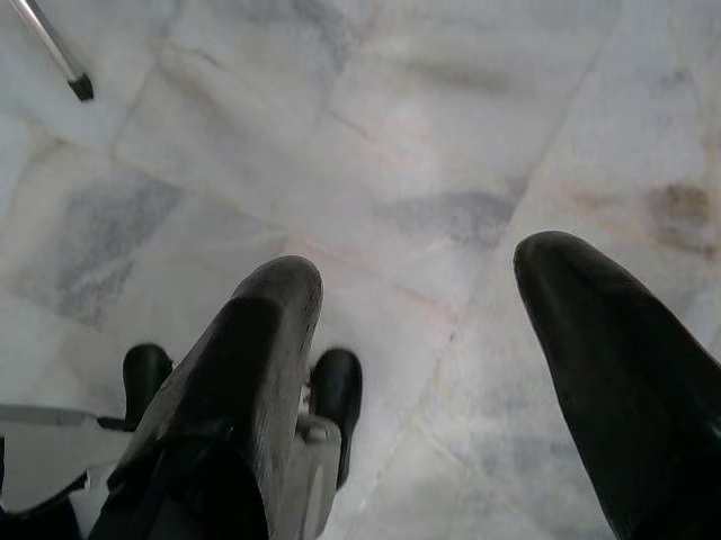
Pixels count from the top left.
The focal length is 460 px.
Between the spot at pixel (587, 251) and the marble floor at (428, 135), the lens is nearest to the spot at pixel (587, 251).
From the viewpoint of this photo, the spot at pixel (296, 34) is 68.7 cm away.
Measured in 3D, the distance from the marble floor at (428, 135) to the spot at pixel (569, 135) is 20.6 cm.
